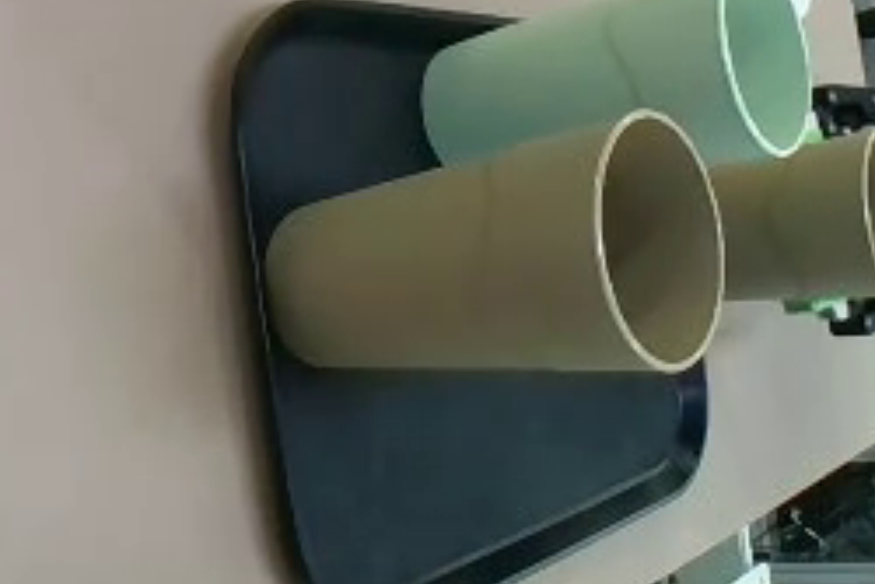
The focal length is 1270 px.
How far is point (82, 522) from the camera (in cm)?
39.8
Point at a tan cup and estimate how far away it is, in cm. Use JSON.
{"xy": [561, 250], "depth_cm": 38.7}
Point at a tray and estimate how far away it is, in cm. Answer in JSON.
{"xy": [428, 484], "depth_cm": 54.8}
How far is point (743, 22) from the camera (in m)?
0.546
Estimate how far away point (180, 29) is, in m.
0.453
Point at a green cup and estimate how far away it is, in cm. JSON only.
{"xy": [701, 47], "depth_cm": 47.7}
